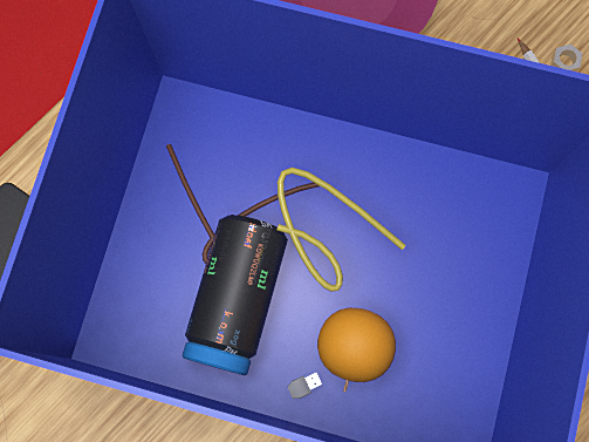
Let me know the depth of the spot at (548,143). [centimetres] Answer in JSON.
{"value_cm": 74}
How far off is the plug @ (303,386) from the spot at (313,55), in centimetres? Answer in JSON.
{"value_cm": 30}
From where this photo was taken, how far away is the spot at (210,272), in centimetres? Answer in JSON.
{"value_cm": 74}
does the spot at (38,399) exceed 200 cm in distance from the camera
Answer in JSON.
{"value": false}
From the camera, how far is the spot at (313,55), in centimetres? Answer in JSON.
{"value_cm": 69}
